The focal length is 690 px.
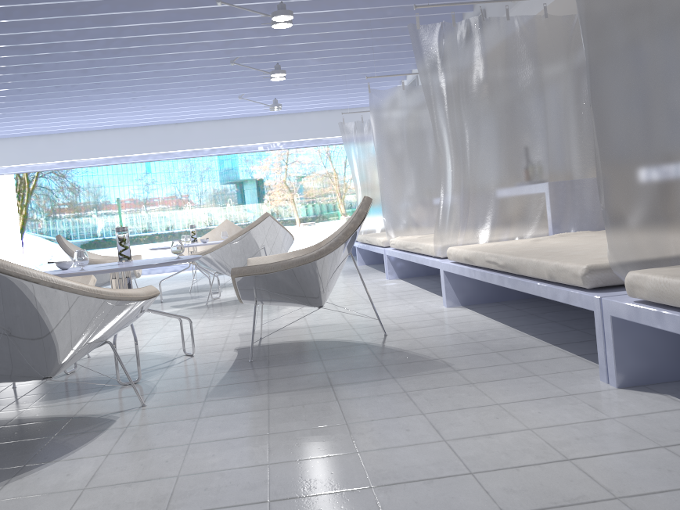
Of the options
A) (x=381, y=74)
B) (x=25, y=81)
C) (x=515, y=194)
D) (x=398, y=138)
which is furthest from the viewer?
(x=381, y=74)

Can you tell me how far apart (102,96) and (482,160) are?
6.03 m

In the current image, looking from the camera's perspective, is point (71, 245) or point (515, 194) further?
point (71, 245)

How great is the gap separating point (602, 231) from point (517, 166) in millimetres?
725

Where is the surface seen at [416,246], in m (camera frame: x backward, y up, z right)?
(-5.40, 0.07, 0.60)

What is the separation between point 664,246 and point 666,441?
787mm

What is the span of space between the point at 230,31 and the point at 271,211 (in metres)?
6.92

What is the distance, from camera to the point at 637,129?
2.37 m

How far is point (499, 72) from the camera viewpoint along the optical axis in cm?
455

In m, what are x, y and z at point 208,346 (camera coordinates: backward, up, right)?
(-3.95, -0.52, -0.75)

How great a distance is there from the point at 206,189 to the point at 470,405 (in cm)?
1147

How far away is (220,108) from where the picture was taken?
10389 millimetres

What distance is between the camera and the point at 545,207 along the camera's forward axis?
4593 millimetres

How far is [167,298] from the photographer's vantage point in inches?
280

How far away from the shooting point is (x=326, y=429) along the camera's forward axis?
7.21 feet

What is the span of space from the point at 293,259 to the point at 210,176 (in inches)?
406

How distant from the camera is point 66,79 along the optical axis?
7.80 metres

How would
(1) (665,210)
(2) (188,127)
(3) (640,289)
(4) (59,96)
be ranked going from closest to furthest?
1. (3) (640,289)
2. (1) (665,210)
3. (4) (59,96)
4. (2) (188,127)

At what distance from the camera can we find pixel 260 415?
95.7 inches

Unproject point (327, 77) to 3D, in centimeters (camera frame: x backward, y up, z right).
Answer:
(-915, 235, -17)

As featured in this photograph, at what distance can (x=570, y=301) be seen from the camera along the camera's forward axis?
2619 mm

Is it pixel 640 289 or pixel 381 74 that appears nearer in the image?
pixel 640 289

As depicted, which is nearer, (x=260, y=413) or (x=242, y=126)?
(x=260, y=413)
